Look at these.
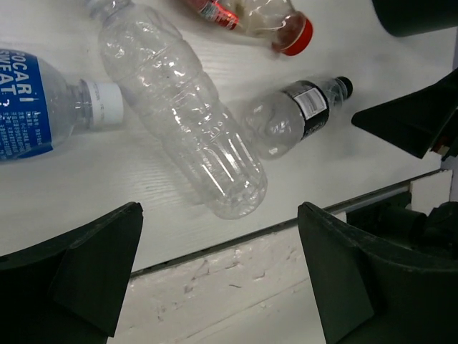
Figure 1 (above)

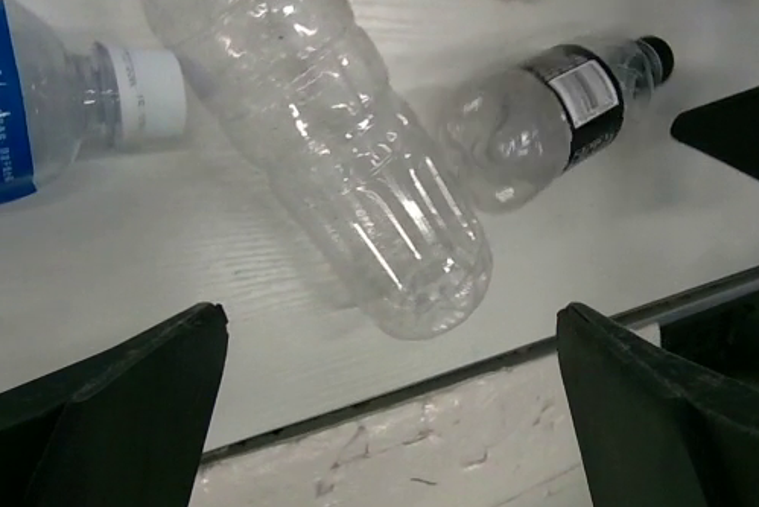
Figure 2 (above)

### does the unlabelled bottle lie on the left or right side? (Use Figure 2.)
left

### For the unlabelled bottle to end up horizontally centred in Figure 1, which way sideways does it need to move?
right

